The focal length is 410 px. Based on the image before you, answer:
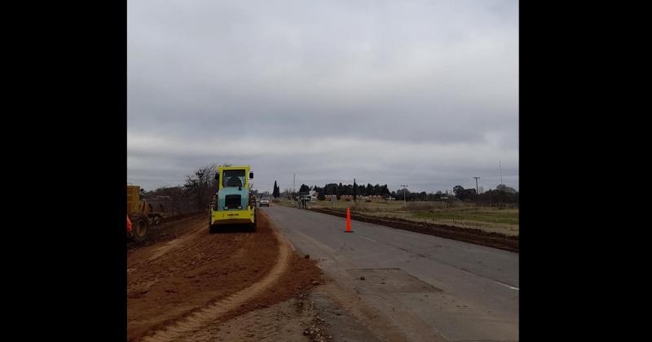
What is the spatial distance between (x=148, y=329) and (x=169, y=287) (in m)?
2.64

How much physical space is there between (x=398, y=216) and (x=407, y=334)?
3552 cm

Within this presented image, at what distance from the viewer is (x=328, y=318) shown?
18.0ft

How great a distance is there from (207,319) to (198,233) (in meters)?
14.6

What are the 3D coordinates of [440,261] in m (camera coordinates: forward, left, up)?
(10.81, -3.02, -2.40)

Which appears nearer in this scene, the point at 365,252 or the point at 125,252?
the point at 125,252

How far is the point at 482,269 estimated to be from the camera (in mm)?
9688

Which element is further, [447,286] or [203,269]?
[203,269]

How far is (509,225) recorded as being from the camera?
2627 centimetres

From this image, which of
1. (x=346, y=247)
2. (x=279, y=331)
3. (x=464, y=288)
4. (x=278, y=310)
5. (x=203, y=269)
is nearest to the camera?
(x=279, y=331)

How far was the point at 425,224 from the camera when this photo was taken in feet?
87.2

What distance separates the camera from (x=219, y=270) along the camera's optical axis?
919 centimetres

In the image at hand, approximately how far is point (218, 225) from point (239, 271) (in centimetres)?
1185

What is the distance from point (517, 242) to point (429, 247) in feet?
12.1

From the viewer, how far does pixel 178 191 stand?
52250 mm

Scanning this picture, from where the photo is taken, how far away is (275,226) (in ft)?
76.9

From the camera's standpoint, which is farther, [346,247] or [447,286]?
[346,247]

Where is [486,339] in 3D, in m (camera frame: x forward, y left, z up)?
(4.70, -1.84, -1.93)

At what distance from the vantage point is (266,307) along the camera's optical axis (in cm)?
604

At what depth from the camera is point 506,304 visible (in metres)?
6.41

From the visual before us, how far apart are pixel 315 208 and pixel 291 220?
1276 inches

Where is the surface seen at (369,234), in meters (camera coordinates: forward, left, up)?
(18.83, -2.01, -2.90)

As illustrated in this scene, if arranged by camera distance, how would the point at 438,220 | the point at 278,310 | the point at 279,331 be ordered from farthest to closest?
the point at 438,220, the point at 278,310, the point at 279,331
